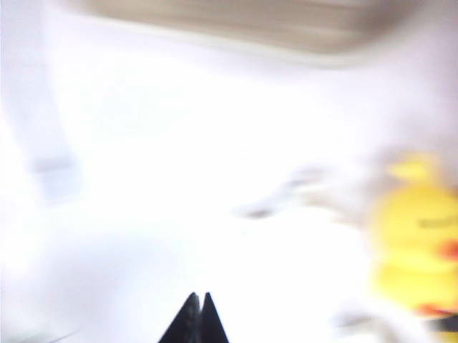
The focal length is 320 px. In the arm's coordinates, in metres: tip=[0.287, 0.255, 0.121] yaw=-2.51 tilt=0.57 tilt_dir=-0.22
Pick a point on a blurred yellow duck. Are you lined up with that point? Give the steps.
Blurred yellow duck: at (418, 236)
Going straight down, the gripper lands at: (282, 220)
Error right in the image ≈ 0.065 m
Error up in the image ≈ 0.001 m
Image right, in the arm's axes = (cos(yaw), sin(yaw)) = (cos(-2.51), sin(-2.51)) = (-0.807, -0.590)
Image up, in the arm's axes = (-sin(yaw), cos(yaw)) = (0.590, -0.807)
Move = error right * image right + error up * image up = 0.065 * (-0.807, -0.590) + 0.001 * (0.590, -0.807) = (-0.052, -0.039) m
Target = tip + move = (0.287, 0.255) + (-0.052, -0.039) = (0.235, 0.216) m
Distance to move = sqrt((-0.052)^2 + (-0.039)^2) = 0.065 m
Lined up (within 0.02 m)? 0.065 >= 0.02, so no
